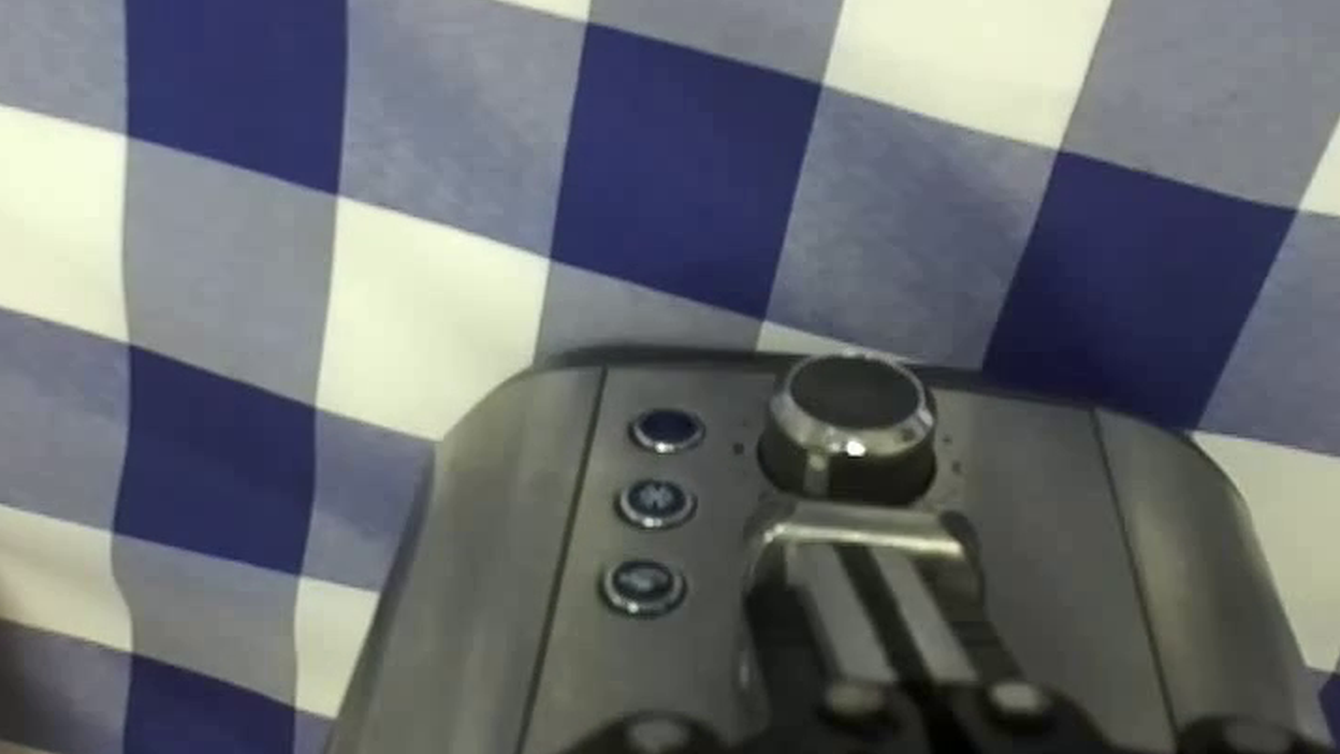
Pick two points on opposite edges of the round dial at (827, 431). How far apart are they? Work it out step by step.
True size ≈ 2.4 cm
Opposite edges: (764, 431), (932, 431)
Size in the image = 932 - 764 = 168 px
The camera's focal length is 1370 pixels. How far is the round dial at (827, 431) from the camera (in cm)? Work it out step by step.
Depth = focal length × true size / size in the image = 1370 × 2.4 / 168 = 19.6 cm
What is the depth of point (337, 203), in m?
0.253
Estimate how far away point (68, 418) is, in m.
0.288
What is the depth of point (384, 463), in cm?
28.0
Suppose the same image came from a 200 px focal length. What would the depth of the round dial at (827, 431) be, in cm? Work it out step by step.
Depth = focal length × true size / size in the image = 200 × 2.4 / 168 = 2.9 cm
